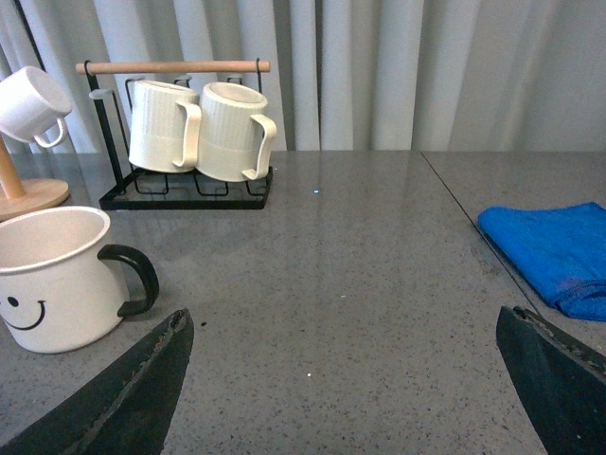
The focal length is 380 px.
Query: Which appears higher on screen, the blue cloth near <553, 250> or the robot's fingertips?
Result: The blue cloth near <553, 250>
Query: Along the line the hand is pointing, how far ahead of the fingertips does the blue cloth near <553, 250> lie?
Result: 23.8 centimetres
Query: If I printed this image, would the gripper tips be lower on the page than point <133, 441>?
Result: No
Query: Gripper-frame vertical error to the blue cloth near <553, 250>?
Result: Down: 13.3 centimetres
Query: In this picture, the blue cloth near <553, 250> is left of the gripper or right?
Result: Right
